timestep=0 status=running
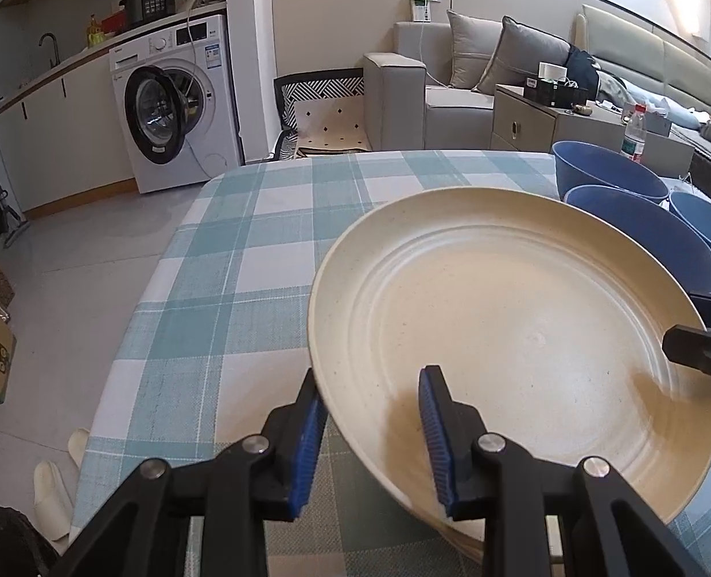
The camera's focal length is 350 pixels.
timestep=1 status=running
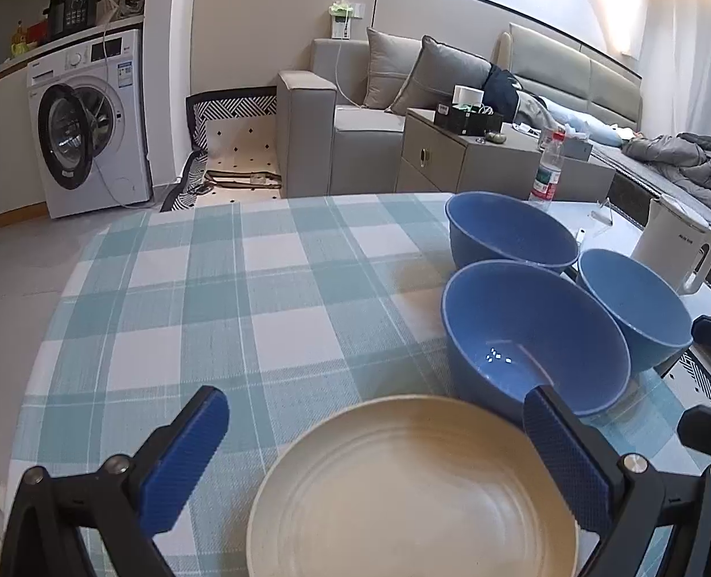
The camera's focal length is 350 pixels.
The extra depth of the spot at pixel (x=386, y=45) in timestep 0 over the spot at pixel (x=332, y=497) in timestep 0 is 1.519 meters.
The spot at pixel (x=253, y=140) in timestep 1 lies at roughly 1.929 meters from the camera.
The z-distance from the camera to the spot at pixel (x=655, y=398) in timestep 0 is 0.115 meters.
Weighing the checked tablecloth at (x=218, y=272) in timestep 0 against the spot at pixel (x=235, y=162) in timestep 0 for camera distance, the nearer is the checked tablecloth at (x=218, y=272) in timestep 0.
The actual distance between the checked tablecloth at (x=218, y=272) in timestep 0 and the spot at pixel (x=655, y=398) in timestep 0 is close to 0.364 meters.
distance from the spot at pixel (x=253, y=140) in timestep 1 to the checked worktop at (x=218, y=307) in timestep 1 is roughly 1.884 meters
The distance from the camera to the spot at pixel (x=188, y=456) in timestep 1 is 0.082 meters.
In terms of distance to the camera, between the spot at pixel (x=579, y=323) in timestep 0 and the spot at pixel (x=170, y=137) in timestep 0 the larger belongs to the spot at pixel (x=170, y=137) in timestep 0.
